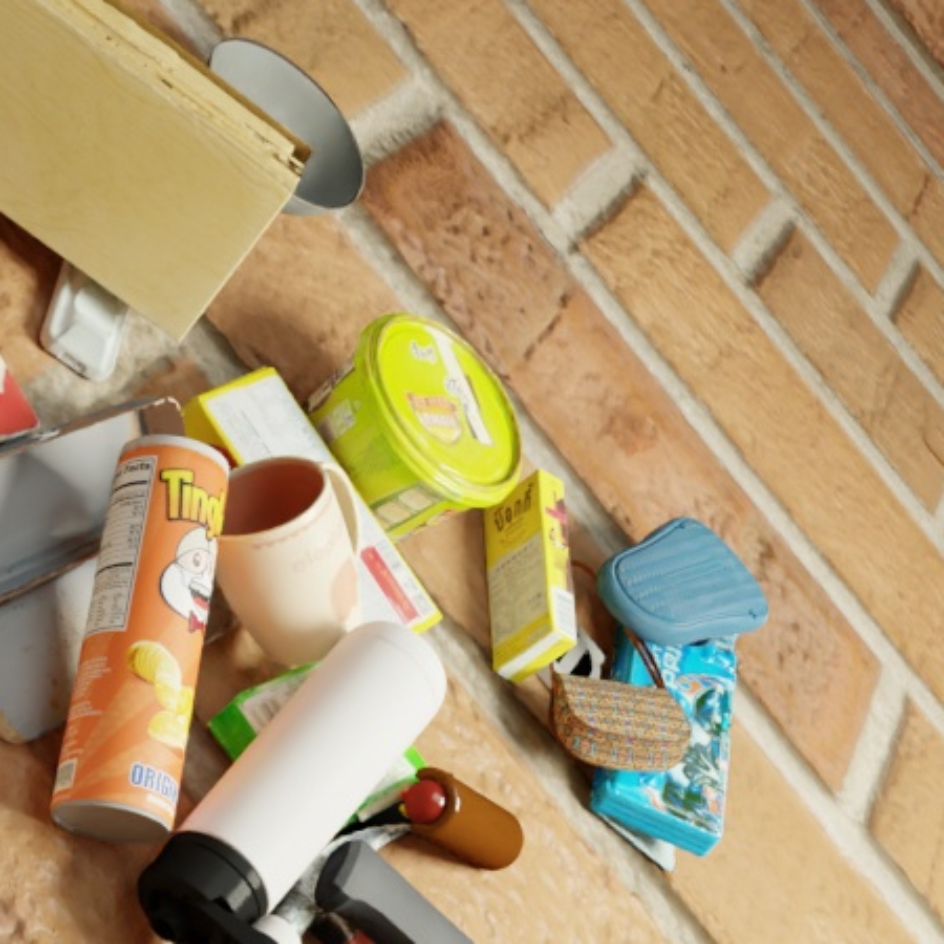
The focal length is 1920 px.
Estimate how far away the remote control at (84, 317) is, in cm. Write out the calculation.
Edges: (97, 284), (68, 369)
Real size parallel to the image plane ≈ 5.7 cm
Apparent size = √((97 − 68)² + (369 − 284)²) = 90 px
Depth = focal length × real size / apparent size = 1920 × 5.7 / 90 = 121.6 cm
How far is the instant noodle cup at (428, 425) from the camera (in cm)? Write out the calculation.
Edges: (371, 322), (492, 507)
Real size parallel to the image plane ≈ 14.9 cm
Apparent size = √((492 − 371)² + (507 − 322)²) = 221 px
Depth = focal length × real size / apparent size = 1920 × 14.9 / 221 = 129.4 cm
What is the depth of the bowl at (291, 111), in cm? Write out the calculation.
Edges: (244, 38), (337, 211)
Real size parallel to the image plane ≈ 14.3 cm
Apparent size = √((337 − 244)² + (211 − 38)²) = 196 px
Depth = focal length × real size / apparent size = 1920 × 14.3 / 196 = 140.1 cm
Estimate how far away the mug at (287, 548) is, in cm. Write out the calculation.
Edges: (287, 456), (287, 667)
Real size parallel to the image plane ≈ 12.3 cm
Apparent size = 667 − 456 = 211 px
Depth = focal length × real size / apparent size = 1920 × 12.3 / 211 = 111.9 cm
